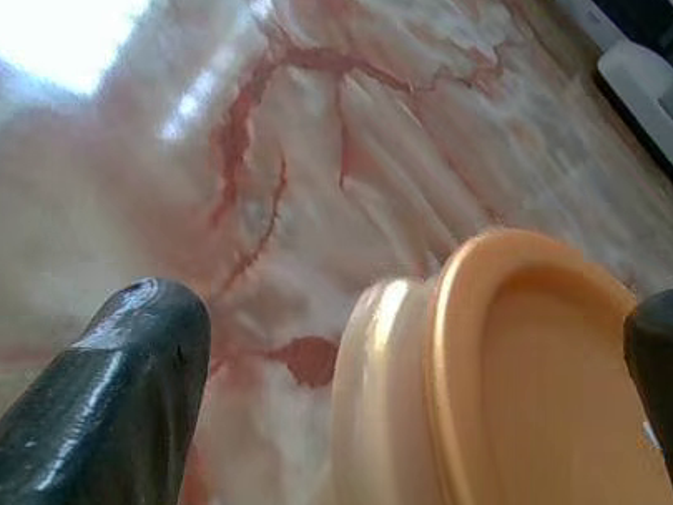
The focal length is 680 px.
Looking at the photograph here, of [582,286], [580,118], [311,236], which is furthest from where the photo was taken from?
[580,118]

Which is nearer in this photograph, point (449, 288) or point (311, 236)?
point (449, 288)

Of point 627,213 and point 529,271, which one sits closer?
point 529,271

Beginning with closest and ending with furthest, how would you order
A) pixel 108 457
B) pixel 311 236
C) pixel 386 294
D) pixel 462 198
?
pixel 108 457
pixel 386 294
pixel 311 236
pixel 462 198

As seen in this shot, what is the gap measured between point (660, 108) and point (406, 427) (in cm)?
64.0

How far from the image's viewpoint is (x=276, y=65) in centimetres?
23.7

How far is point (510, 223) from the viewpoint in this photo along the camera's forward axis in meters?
0.300

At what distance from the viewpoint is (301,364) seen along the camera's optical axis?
6.41 inches

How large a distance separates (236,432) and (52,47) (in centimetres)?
10.2

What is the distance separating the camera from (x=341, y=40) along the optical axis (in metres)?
0.288

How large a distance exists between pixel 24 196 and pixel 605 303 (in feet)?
0.392

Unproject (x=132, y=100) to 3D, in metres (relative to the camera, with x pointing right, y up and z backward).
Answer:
(-0.051, 0.038, -0.177)

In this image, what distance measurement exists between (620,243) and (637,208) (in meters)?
0.093

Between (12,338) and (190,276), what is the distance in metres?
0.043

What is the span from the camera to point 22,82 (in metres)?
0.156

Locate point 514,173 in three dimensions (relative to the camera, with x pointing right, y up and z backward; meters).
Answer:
(0.092, 0.040, -0.343)

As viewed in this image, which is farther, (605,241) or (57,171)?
(605,241)

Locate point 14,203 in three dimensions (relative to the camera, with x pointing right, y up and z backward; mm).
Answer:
(-62, 9, -136)

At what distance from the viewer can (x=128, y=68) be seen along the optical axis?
0.601 feet

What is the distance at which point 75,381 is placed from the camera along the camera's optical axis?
71mm

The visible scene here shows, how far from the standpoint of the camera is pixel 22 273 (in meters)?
0.128

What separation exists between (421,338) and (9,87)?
0.109m

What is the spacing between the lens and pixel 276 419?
147 millimetres
